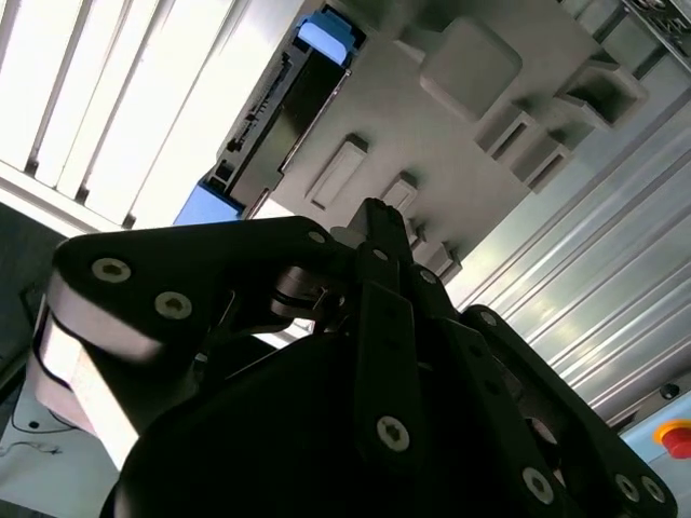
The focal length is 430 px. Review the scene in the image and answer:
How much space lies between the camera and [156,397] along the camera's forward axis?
7.4cm

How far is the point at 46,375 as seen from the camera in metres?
0.084

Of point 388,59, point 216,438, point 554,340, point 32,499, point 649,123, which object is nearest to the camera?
point 216,438

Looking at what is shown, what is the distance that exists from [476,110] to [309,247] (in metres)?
0.093

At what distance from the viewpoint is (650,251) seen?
351 millimetres

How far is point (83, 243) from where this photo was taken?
0.266 feet

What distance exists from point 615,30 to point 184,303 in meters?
0.320

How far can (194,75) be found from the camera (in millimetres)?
289

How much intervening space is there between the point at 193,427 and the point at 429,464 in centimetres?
3.9

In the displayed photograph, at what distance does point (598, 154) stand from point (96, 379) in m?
0.344

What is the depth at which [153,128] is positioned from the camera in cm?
30.8

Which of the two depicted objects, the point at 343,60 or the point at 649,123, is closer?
the point at 343,60

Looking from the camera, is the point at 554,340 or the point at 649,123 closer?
the point at 649,123

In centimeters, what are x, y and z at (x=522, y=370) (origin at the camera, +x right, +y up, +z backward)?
(4.7, -3.0, -11.2)

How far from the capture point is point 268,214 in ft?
1.119

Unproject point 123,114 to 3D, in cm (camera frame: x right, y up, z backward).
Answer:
(-15.8, 10.1, -30.3)

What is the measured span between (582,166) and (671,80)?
74 mm

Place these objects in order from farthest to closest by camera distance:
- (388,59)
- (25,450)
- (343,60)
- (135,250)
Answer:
(25,450), (388,59), (343,60), (135,250)

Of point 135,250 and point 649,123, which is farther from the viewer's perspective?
point 649,123

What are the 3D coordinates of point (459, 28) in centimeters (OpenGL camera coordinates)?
(4.0, 8.0, -14.8)

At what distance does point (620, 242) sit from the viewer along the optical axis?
347 millimetres

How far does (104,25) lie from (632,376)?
53.9cm

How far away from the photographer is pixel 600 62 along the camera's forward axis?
0.264 metres
